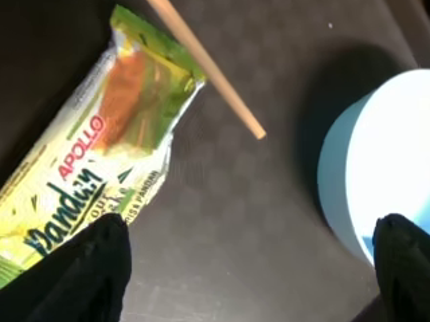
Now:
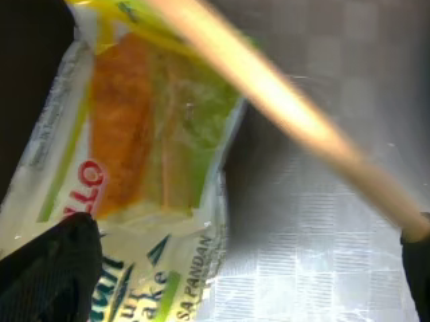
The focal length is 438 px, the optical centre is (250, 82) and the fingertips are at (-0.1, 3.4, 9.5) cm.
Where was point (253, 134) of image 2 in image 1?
[192, 121]
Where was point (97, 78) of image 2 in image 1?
[114, 70]
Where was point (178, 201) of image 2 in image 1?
[145, 144]
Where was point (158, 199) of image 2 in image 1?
[134, 142]
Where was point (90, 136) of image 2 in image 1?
[101, 102]
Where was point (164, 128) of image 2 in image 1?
[146, 105]
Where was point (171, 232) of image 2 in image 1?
[135, 165]
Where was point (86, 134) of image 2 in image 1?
[100, 100]
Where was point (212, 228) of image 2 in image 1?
[160, 165]
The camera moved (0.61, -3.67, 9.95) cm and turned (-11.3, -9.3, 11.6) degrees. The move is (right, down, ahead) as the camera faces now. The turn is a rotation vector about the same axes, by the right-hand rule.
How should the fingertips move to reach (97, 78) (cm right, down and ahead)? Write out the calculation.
Same point in image 1: (114, 70)
Lens distortion: small
Without the rotation = (114, 70) rotated by (11.3, 9.3, -11.6) degrees = (178, 5)
Disparity in x = 178 - 97 = 81 px
Pixels from centre = 178 - 250 = -72 px
Depth = (focal length * move right - pixels from centre * move ahead) / disparity = (438 * 0.61 - (-72) * 9.95) / 81 = (267.18 - (-716.4)) / 81 = 983.58 / 81 = 12.1 cm
Right of the camera = (x - centre x) * depth / focal length = (97 - 250) * 12.1 / 438 = -4.2 cm
Down from the camera = (y - centre y) * depth / focal length = (78 - 82) * 12.1 / 438 = -0.1 cm
Offset = (right, down, depth) - fingertips = (-4.2, -0.1, 12.1) - (-0.1, 3.4, 9.5) = (-4.1, -3.5, 2.6) cm
Between the fingers? no
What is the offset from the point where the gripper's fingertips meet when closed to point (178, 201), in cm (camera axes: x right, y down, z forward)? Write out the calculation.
Same point in image 1: (145, 144)
Lens distortion: small
Without the rotation = (145, 144) rotated by (11.3, 9.3, -11.6) degrees = (224, 69)
Disparity in y = 69 - 201 = -132 px
Pixels from centre = 69 - 82 = -13 px
Depth = (focal length * move down - pixels from centre * move ahead) / disparity = (438 * (-3.67) - (-13) * 9.95) / (-132) = (-1607.46 - (-129.35)) / (-132) = -1478.11 / (-132) = 11.2 cm
Right of the camera = (x - centre x) * depth / focal length = (178 - 250) * 11.2 / 438 = -1.8 cm
Down from the camera = (y - centre y) * depth / focal length = (201 - 82) * 11.2 / 438 = 3.0 cm
Offset = (right, down, depth) - fingertips = (-1.8, 3.0, 11.2) - (-0.1, 3.4, 9.5) = (-1.7, -0.4, 1.7) cm
Between the fingers? no
